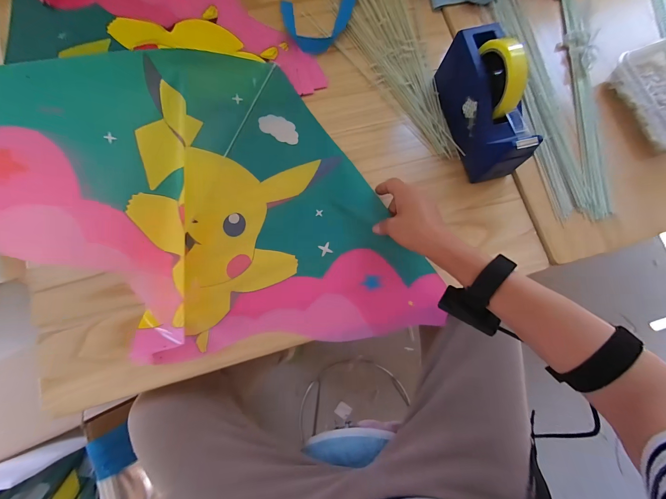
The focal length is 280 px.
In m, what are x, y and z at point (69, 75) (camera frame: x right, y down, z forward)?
(-0.301, -0.198, 0.320)

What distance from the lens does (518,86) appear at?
36.6 centimetres

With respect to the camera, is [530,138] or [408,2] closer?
[530,138]

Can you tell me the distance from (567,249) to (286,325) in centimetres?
45.2

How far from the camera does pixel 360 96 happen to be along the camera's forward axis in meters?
0.49

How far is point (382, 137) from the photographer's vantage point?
479mm

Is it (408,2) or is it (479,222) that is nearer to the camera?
(479,222)

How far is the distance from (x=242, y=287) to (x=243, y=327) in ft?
0.19

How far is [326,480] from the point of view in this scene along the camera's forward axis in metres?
0.40

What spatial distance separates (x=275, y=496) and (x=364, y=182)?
18.64 inches

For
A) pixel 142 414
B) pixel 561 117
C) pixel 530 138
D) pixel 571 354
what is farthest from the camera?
pixel 561 117

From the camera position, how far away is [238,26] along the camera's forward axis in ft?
1.66

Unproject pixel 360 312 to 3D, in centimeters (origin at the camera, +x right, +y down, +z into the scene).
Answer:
(4.1, 9.5, 42.7)

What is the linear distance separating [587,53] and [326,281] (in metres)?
0.59

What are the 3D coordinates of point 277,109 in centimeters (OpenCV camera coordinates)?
(-9.5, -23.7, 47.7)

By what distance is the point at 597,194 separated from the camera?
45.4cm

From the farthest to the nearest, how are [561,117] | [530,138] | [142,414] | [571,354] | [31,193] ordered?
[561,117] > [142,414] > [530,138] > [31,193] > [571,354]

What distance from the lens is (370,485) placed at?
385 millimetres

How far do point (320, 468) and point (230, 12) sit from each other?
30.47 inches

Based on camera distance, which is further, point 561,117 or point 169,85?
point 561,117

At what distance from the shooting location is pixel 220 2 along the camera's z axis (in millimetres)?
509

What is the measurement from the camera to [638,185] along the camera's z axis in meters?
0.45

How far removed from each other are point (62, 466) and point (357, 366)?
2.478 feet
